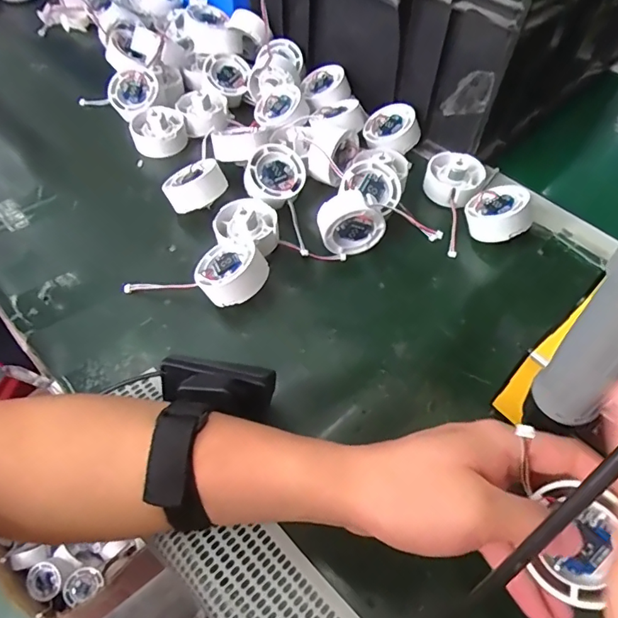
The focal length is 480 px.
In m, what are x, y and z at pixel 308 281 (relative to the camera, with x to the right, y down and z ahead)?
(-0.001, -0.023, 0.417)

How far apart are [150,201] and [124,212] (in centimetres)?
2.7

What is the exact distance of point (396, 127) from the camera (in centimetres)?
49.5

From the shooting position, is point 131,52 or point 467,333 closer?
point 467,333

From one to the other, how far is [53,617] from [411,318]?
0.681 metres

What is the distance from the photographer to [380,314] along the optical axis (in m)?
0.394

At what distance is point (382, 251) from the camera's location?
1.436 feet

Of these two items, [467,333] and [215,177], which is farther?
[215,177]

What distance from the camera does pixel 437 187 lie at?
47.2cm

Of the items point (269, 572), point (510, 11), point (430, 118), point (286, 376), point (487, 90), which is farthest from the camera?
point (430, 118)

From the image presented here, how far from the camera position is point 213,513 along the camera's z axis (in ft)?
0.826

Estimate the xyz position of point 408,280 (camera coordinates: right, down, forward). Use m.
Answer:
(0.086, -0.024, 0.415)

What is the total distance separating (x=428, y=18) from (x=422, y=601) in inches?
17.98

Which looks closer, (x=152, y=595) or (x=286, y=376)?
(x=286, y=376)

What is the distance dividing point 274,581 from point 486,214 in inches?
13.11

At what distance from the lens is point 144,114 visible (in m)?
0.510

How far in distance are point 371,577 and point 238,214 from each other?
0.291 metres

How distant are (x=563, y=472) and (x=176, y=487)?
191 mm

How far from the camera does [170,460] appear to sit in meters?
0.247

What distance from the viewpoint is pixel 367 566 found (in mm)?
280

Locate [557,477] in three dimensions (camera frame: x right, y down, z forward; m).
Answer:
(0.122, 0.083, 0.236)

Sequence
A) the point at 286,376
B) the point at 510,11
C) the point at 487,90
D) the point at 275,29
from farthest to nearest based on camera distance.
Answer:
1. the point at 275,29
2. the point at 487,90
3. the point at 510,11
4. the point at 286,376

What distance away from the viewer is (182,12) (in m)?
0.612
